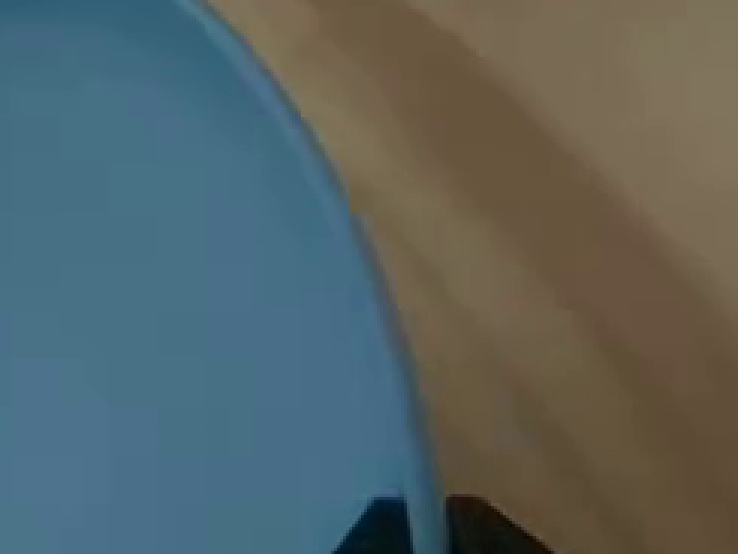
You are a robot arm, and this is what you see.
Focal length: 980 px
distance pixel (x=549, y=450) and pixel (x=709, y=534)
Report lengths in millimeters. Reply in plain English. Roughly 39 millimeters.
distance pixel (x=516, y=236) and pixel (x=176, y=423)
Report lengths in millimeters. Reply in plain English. Roughly 122 millimeters.
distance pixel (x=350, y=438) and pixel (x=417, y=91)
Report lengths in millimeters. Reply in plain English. Roughly 161 millimeters.
